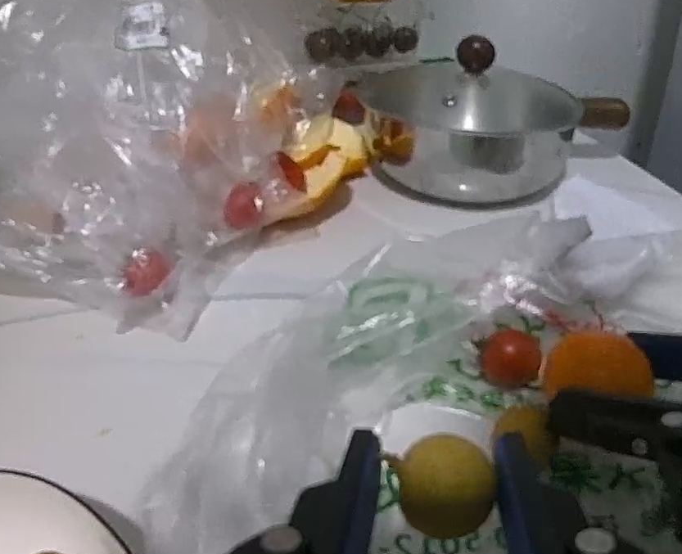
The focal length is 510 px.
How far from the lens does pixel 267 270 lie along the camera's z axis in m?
0.29

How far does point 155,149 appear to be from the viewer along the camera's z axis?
25.6 cm

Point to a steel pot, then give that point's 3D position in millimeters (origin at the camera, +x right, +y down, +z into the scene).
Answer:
(477,121), at (88, -105, 314)

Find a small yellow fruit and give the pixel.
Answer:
(445, 484)

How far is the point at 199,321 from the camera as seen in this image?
0.26 m

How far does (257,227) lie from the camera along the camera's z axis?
305mm

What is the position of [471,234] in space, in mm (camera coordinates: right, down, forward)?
(53, -18, 199)

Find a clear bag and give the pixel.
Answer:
(53, 121)

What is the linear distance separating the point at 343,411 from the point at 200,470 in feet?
0.20

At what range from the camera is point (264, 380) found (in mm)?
174

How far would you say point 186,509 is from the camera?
159mm

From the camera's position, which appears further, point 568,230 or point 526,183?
point 526,183

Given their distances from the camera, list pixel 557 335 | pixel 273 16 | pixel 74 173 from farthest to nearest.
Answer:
pixel 273 16, pixel 74 173, pixel 557 335

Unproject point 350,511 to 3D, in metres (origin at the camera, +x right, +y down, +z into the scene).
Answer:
(0.001, 0.044, 0.087)

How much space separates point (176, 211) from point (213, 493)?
0.526 ft

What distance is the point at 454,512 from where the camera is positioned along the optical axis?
10.1 centimetres

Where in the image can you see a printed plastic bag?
(404, 553)

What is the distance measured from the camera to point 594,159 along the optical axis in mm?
403

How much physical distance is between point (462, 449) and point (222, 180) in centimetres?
22.7

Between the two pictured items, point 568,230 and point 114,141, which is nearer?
point 568,230
